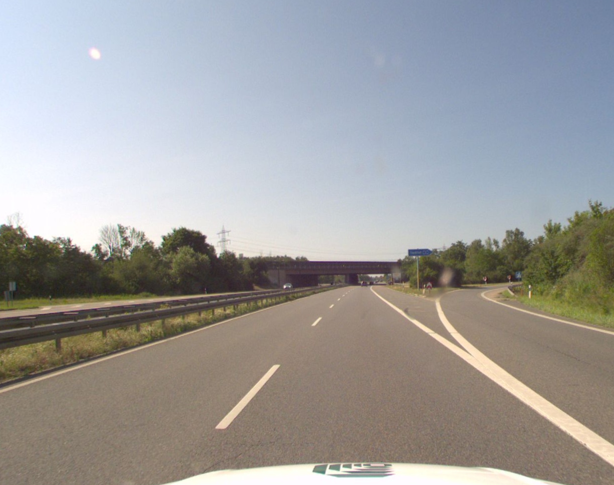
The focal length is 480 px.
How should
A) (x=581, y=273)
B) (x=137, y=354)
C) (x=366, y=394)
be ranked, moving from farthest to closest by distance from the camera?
(x=581, y=273) → (x=137, y=354) → (x=366, y=394)

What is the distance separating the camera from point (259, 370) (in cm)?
834

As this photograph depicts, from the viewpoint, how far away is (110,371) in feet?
28.1

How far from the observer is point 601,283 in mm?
25276

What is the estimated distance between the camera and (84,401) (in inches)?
253

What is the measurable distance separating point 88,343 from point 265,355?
4655 mm

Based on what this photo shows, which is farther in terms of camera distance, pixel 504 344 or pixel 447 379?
pixel 504 344

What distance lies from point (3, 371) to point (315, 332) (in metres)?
7.95

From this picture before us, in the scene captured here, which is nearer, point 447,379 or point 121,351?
point 447,379

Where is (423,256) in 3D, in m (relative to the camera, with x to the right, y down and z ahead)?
(18.37, 2.38, 73.99)

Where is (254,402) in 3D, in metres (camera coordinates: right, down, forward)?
(-0.66, 2.03, 6.14)

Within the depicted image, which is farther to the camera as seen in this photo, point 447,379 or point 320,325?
point 320,325

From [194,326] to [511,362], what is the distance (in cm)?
1186

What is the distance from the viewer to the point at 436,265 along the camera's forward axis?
245 feet

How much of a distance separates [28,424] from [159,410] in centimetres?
133

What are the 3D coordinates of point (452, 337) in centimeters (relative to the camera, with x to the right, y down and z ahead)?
(385, 246, 1227)

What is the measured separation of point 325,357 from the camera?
9616 millimetres

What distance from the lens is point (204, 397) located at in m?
6.51

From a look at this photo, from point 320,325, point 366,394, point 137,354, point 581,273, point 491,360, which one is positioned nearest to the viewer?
point 366,394

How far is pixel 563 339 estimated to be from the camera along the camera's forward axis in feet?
37.6

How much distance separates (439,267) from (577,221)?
37489 millimetres

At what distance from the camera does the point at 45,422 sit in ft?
18.0

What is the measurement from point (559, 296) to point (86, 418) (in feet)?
109
